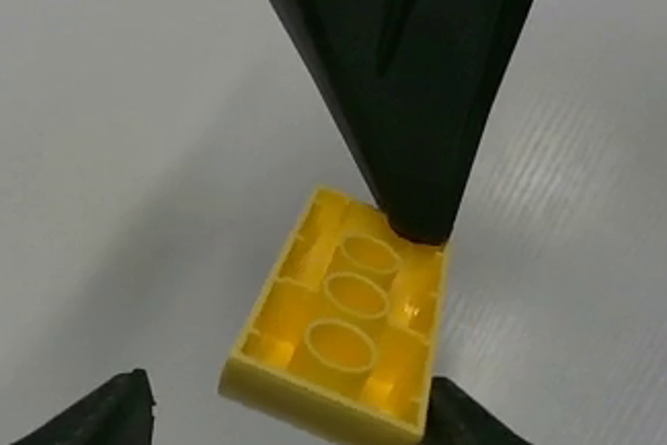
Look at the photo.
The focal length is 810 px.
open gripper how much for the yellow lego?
About 33 millimetres.
